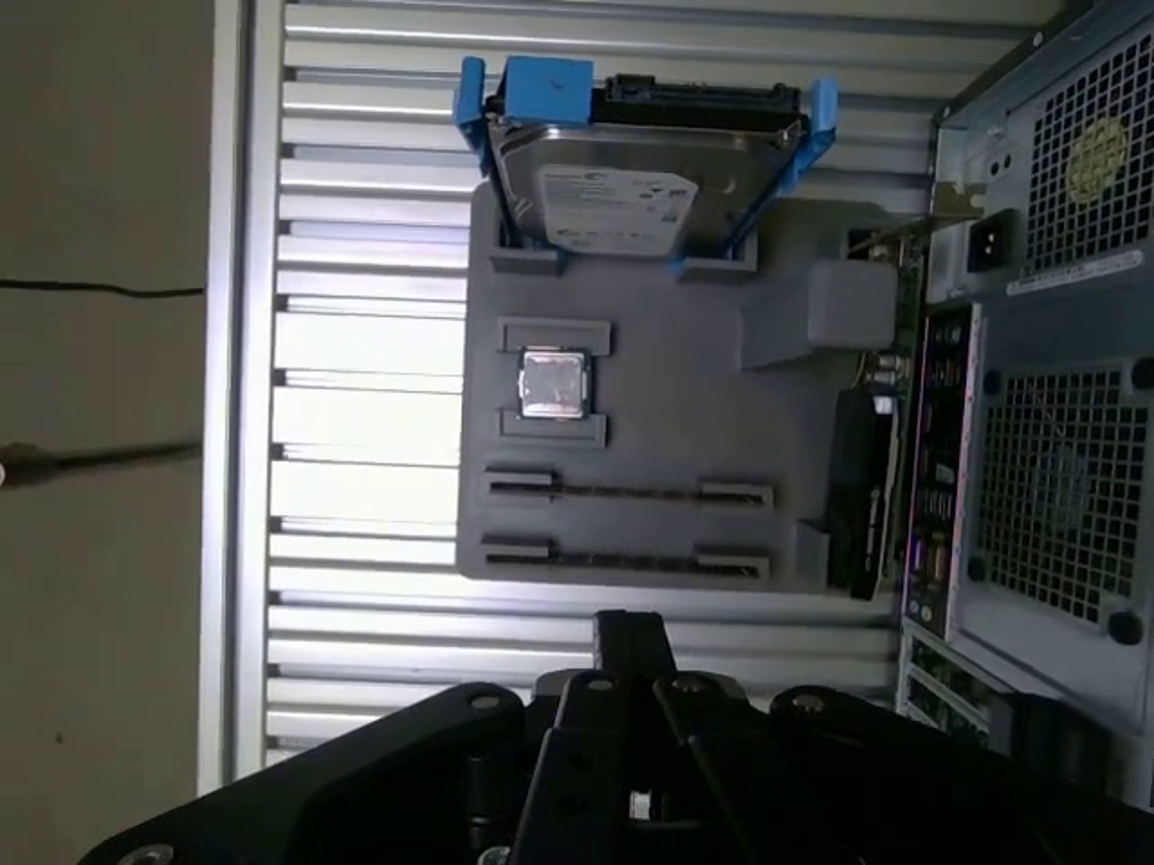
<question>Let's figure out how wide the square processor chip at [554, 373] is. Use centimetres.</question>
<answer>3.5 cm</answer>
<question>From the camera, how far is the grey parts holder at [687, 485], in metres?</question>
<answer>0.368 m</answer>
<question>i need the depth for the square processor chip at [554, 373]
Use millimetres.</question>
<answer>355 mm</answer>
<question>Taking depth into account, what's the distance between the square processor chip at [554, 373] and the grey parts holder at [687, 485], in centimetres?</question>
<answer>9.0 cm</answer>
